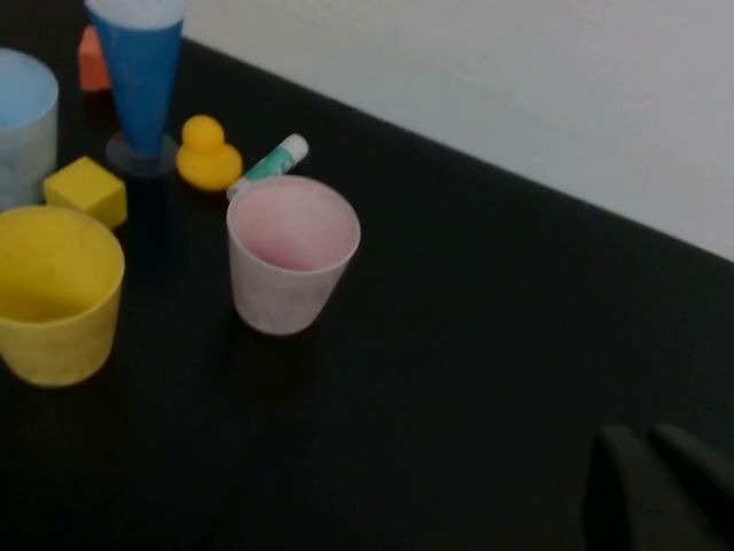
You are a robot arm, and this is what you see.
**Question:** What does the pink cup at (294, 230) measure across?
**Answer:** 7.8 centimeters

**Question:** Estimate the true distance between the pink cup at (294, 230) and the yellow cup at (62, 261).
**Answer:** 14.8 centimeters

**Question:** I'd like to know which is nearer the camera: the orange cube or the yellow cup at (62, 261).
**Answer:** the yellow cup

**Question:** How far away does the pink cup at (294, 230) sit from the point where this was shot?
**Answer:** 47.9 centimeters

